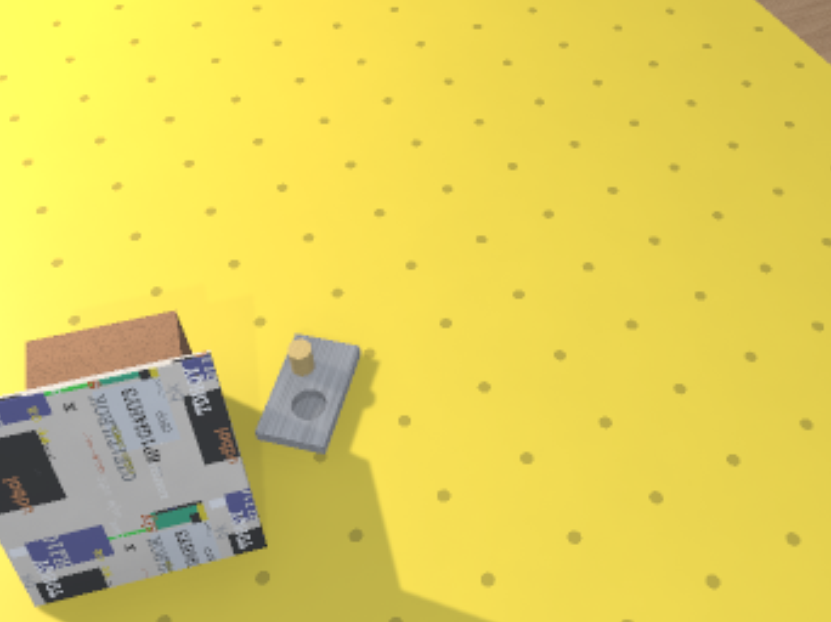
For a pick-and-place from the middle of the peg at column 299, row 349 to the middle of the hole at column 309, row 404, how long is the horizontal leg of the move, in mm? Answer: Around 27 mm
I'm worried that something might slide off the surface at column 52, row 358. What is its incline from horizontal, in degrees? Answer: Around 0°
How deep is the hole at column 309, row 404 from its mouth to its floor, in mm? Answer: Around 8 mm
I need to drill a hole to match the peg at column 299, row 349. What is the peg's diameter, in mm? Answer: Around 14 mm
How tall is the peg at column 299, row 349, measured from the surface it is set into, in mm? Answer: Around 19 mm
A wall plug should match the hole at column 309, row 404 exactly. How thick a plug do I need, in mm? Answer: Around 21 mm
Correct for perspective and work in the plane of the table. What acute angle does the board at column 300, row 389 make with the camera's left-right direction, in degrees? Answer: Around 75°
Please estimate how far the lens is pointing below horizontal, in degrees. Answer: Around 53°
